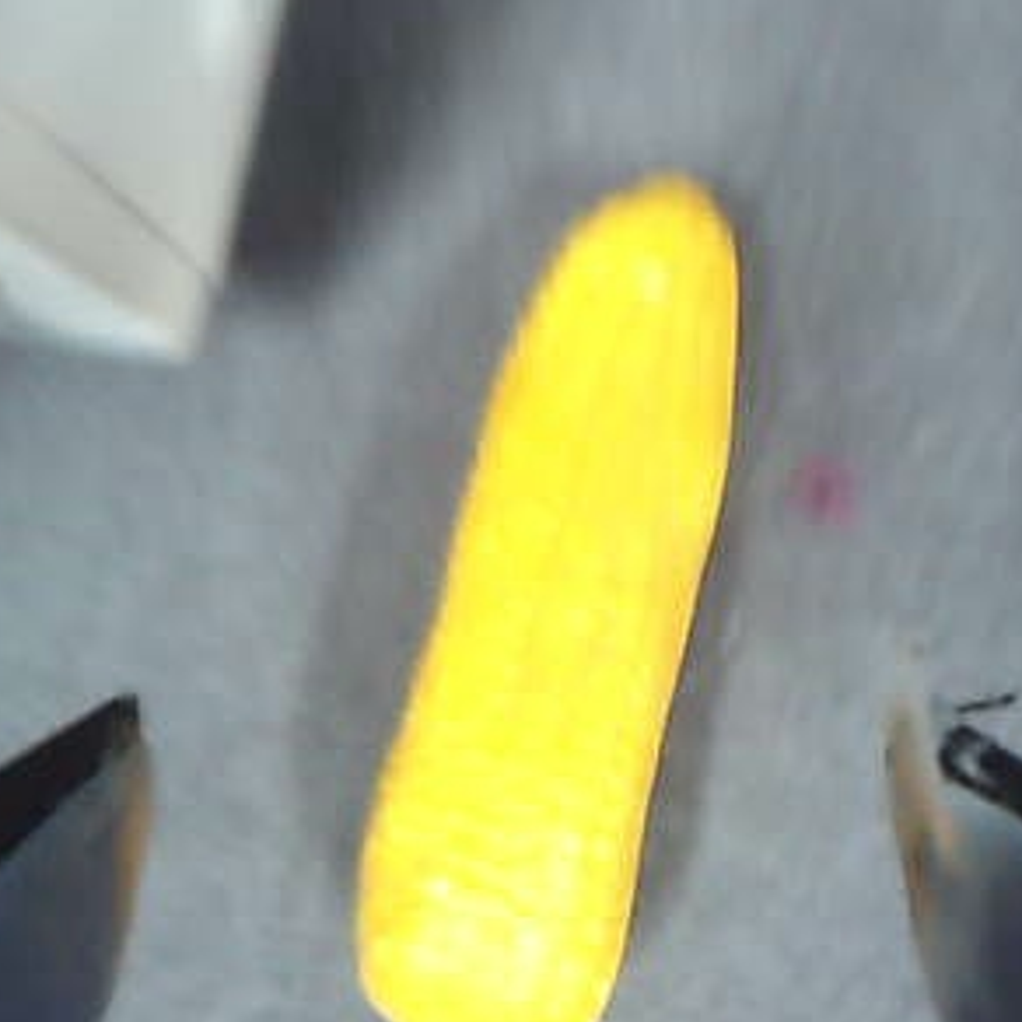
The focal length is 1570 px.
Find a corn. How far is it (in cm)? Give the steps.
Position in the image: (554, 596)
Endpoints: (438, 596), (688, 650)
Apparent size = √((688 − 438)² + (650 − 596)²) = 256 px
Real size ≈ 3.8 cm
Distance from the camera = focal length × real size / apparent size = 1570 × 3.8 / 256 = 23.3 cm
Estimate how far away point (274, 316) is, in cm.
27.3
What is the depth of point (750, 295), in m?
0.27
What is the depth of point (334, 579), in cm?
26.5
